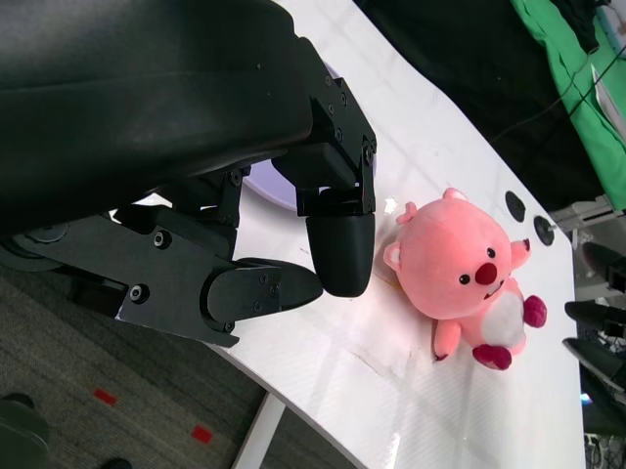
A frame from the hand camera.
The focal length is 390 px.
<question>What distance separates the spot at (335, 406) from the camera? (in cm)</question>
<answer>32.9 cm</answer>
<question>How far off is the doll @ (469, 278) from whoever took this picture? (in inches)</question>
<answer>14.0 in</answer>
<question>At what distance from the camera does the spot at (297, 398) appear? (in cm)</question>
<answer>31.1 cm</answer>
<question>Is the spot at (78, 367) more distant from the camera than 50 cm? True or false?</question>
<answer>True</answer>
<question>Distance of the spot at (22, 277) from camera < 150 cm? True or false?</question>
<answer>True</answer>
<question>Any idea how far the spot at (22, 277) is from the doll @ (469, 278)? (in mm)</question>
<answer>820 mm</answer>
